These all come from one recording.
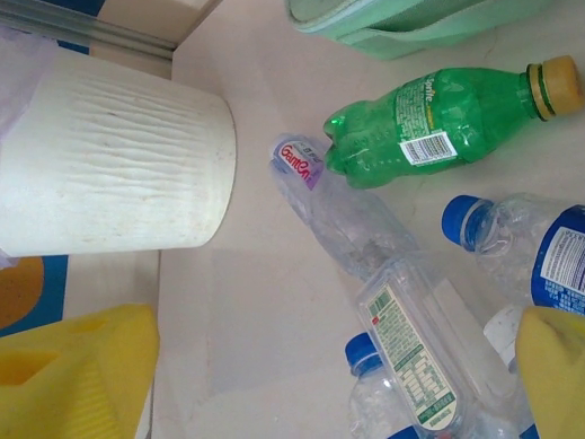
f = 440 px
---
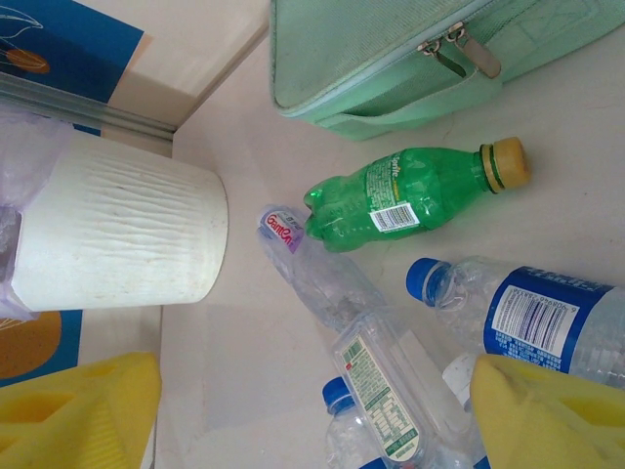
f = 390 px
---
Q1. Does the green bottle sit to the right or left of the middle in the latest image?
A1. right

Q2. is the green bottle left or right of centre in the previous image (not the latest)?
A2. right

